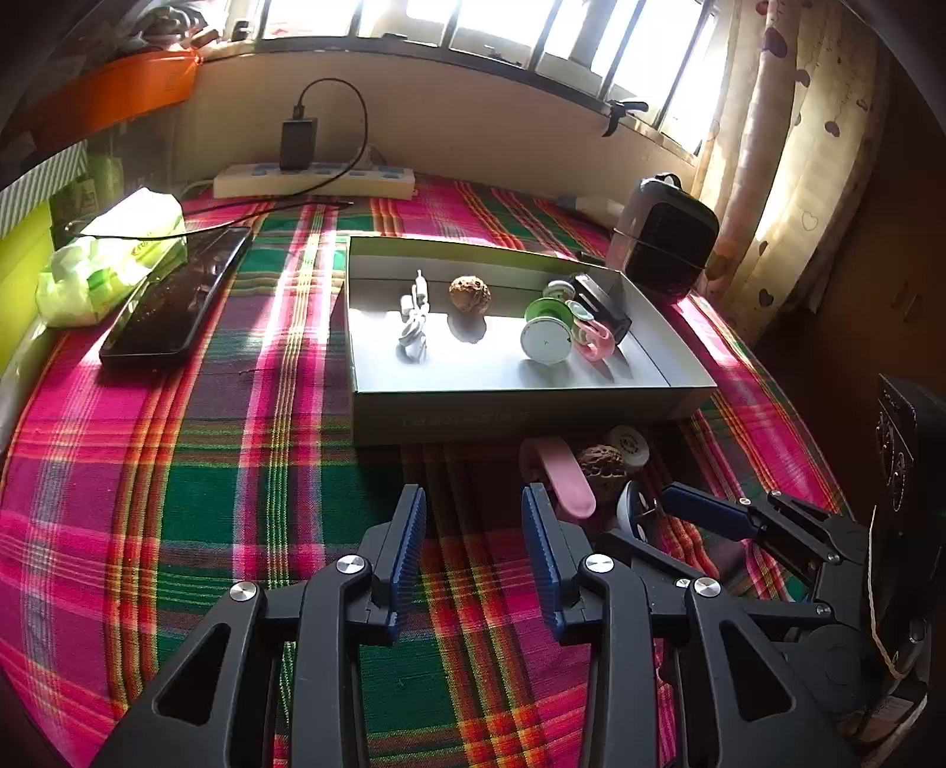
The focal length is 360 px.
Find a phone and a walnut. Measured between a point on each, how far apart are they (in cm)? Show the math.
Phone: at (169, 310), depth ≈ 16.7 cm
Walnut: at (467, 292), depth ≈ 23.0 cm
Difference in the image plane ≈ 19.1 cm
Depth difference = 23.0 − 16.7 = 6.3 cm
Total distance = √(difference in the image plane² + depth difference²) = √(19.1² + 6.3²) = 20.1 cm
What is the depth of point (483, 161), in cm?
49.7
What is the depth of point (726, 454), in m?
0.234
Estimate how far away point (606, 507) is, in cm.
17.5
